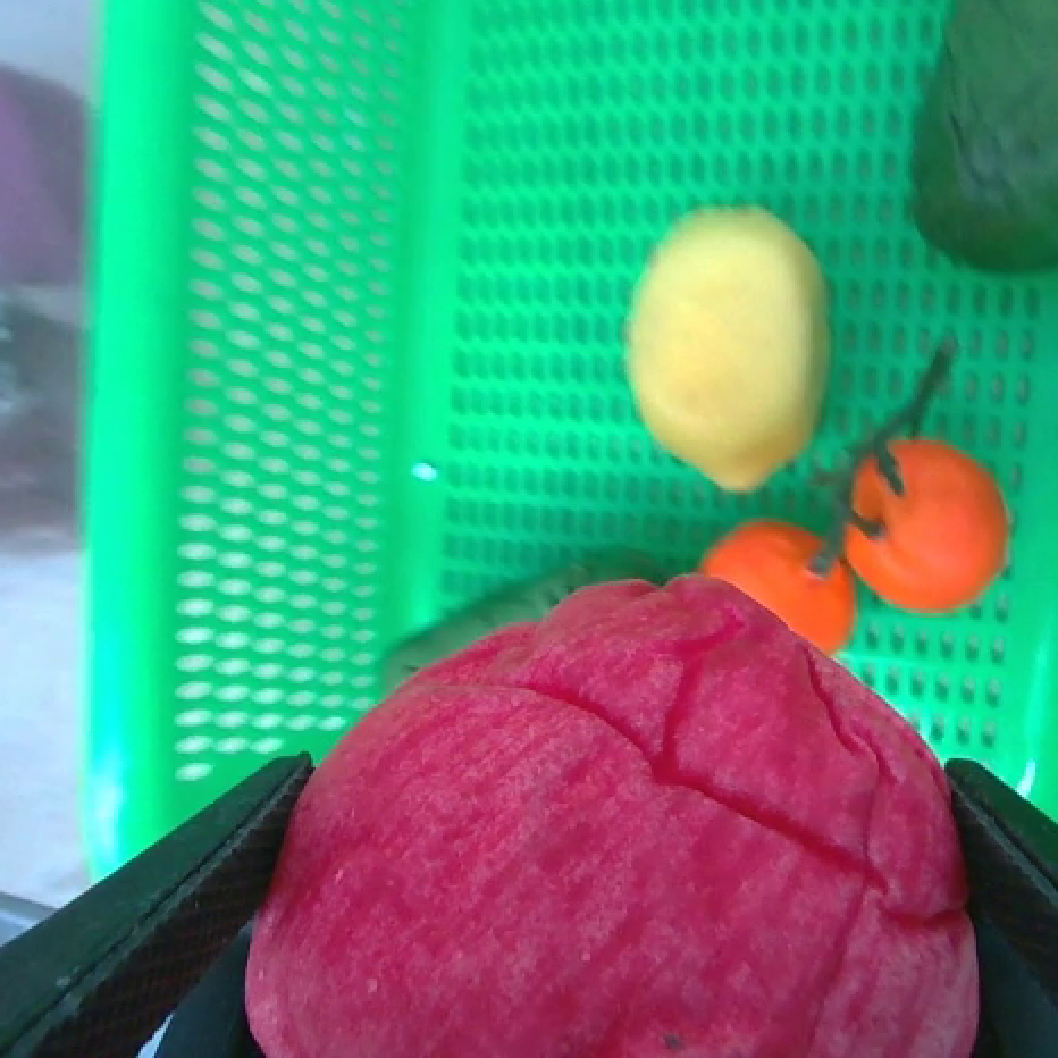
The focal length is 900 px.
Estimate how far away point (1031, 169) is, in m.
0.186
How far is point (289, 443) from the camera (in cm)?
24.9
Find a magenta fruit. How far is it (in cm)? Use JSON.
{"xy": [614, 843], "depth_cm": 7.8}
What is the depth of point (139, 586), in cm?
21.6
